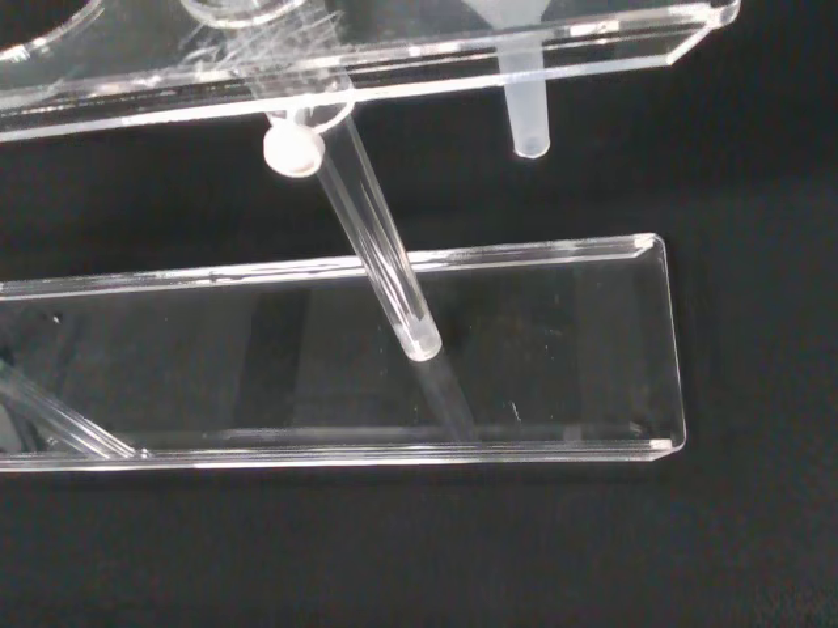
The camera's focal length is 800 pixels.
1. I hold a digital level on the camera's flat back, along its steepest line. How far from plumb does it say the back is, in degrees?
roughly 56 deg
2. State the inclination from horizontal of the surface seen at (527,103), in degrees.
roughly 89 deg
